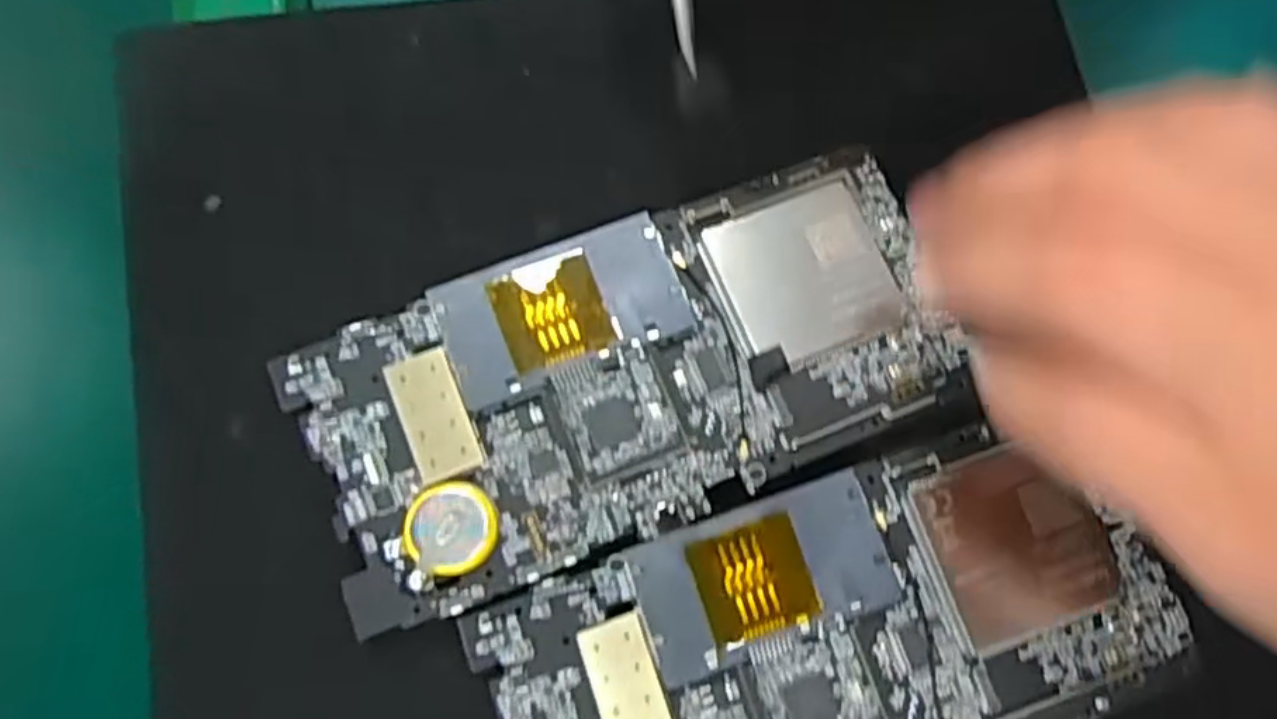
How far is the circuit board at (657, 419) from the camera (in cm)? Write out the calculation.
Edges: (332, 489), (913, 265)
Real size ≈ 15.0 cm
Apparent size = sqrt((913 - 332)^2 + (489 - 265)^2) = 623 px
Focal length ≈ 860 px
Depth = focal length * real size / apparent size = 860 * 15.0 / 623 = 20.7 cm
